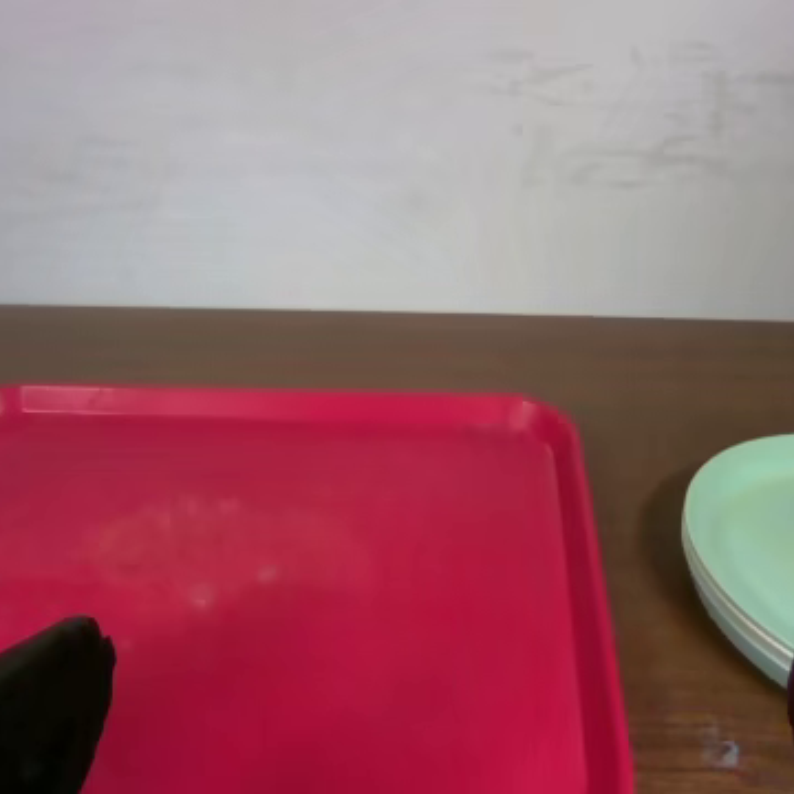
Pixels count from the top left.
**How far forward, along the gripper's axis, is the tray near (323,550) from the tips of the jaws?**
Approx. 22.1 centimeters

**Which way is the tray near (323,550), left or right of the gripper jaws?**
Left

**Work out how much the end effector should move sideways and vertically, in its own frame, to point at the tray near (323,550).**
6.3 centimeters to the left, 14.8 centimeters down

